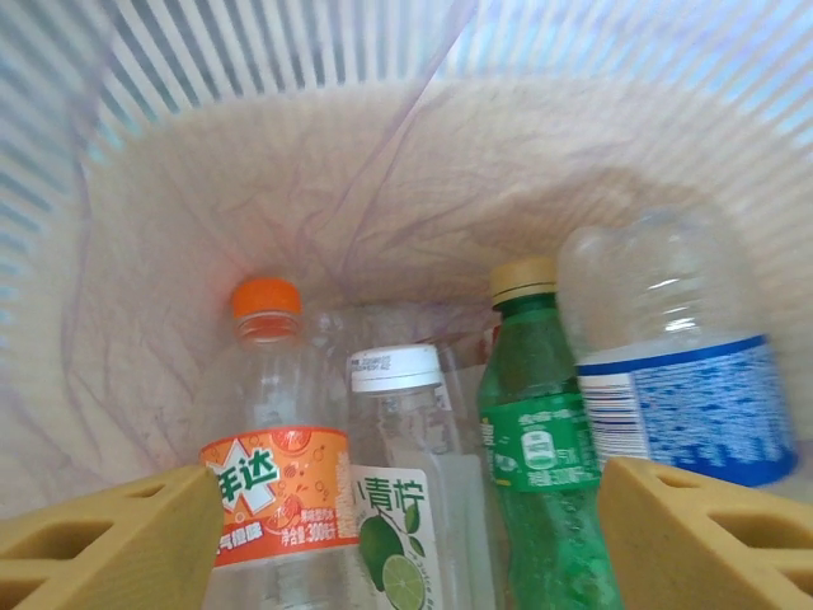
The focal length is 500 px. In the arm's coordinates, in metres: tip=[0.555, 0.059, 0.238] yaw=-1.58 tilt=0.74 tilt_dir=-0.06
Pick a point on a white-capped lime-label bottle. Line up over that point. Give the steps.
White-capped lime-label bottle: pixel (400, 508)
Going straight down, the gripper lands at: (391, 463)
Gap right in the image ≈ 0.004 m
Gap up in the image ≈ -0.018 m
Image right, in the arm's axes = (cos(yaw), sin(yaw)) = (cos(-1.58), sin(-1.58)) = (-0.009, -1.000)
Image up, in the arm's axes = (-sin(yaw), cos(yaw)) = (1.000, -0.009)
Move = gap right · image right + gap up · image up = 0.004 · (-0.009, -1.000) + (-0.018) · (1.000, -0.009) = (-0.018, -0.004) m
New position = tip + move = (0.555, 0.059) + (-0.018, -0.004) = (0.537, 0.055) m
Length of the move = √((-0.018)² + (-0.004)²) = 0.018 m
Lined up before the move (within 0.02 m)? 0.018 < 0.02, so yes
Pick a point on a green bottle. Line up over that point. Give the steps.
Green bottle: pixel (546, 483)
Going straight down, the gripper lands at: (391, 463)
Gap right in the image ≈ 0.058 m
Gap up in the image ≈ -0.006 m
Image right, in the arm's axes = (cos(yaw), sin(yaw)) = (cos(-1.58), sin(-1.58)) = (-0.009, -1.000)
Image up, in the arm's axes = (-sin(yaw), cos(yaw)) = (1.000, -0.009)
Move = gap right · image right + gap up · image up = 0.058 · (-0.009, -1.000) + (-0.006) · (1.000, -0.009) = (-0.007, -0.058) m
New position = tip + move = (0.555, 0.059) + (-0.007, -0.058) = (0.548, 0.001) m
Length of the move = √((-0.007)² + (-0.058)²) = 0.058 m
Lined up before the move (within 0.02 m)? 0.058 ≥ 0.02, so no
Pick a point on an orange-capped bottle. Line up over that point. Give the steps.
Orange-capped bottle: pixel (267, 470)
Going straight down, the gripper lands at: (391, 463)
Gap right in the image ≈ -0.044 m
Gap up in the image ≈ -0.001 m
Image right, in the arm's axes = (cos(yaw), sin(yaw)) = (cos(-1.58), sin(-1.58)) = (-0.009, -1.000)
Image up, in the arm's axes = (-sin(yaw), cos(yaw)) = (1.000, -0.009)
Move = gap right · image right + gap up · image up = -0.044 · (-0.009, -1.000) + (-0.001) · (1.000, -0.009) = (-0.001, 0.044) m
New position = tip + move = (0.555, 0.059) + (-0.001, 0.044) = (0.554, 0.103) m
Length of the move = √((-0.001)² + 0.044²) = 0.044 m
Lined up before the move (within 0.02 m)? 0.044 ≥ 0.02, so no
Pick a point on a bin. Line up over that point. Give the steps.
Bin: pixel (254, 76)
Going straight down, the gripper lands at: (391, 463)
Gap right in the image ≈ -0.038 m
Gap up in the image ≈ 0.094 m
Image right, in the arm's axes = (cos(yaw), sin(yaw)) = (cos(-1.58), sin(-1.58)) = (-0.009, -1.000)
Image up, in the arm's axes = (-sin(yaw), cos(yaw)) = (1.000, -0.009)
Move = gap right · image right + gap up · image up = -0.038 · (-0.009, -1.000) + 0.094 · (1.000, -0.009) = (0.094, 0.037) m
New position = tip + move = (0.555, 0.059) + (0.094, 0.037) = (0.649, 0.096) m
Length of the move = √(0.094² + 0.037²) = 0.101 m
Lined up before the move (within 0.02 m)? 0.101 ≥ 0.02, so no
